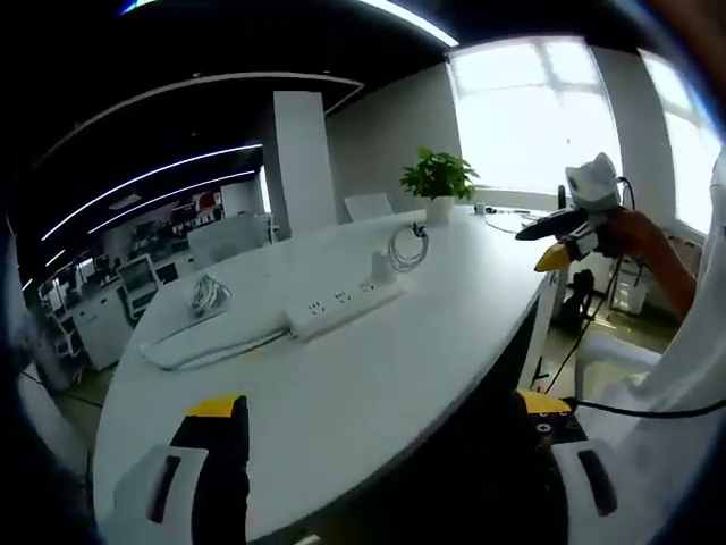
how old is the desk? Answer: Can't tell from a photo.
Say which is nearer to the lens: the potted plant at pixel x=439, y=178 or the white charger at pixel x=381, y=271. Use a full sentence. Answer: Between the potted plant at pixel x=439, y=178 and the white charger at pixel x=381, y=271, the one more in the foreground is the white charger.
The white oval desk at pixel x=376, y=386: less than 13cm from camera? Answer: No.
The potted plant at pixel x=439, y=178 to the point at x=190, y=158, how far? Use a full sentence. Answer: The straight-line distance between the potted plant at pixel x=439, y=178 and the point at x=190, y=158 is 491.2cm.
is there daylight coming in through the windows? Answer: Yes, bright light is coming in through the windows on the right.
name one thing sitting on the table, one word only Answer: Plant
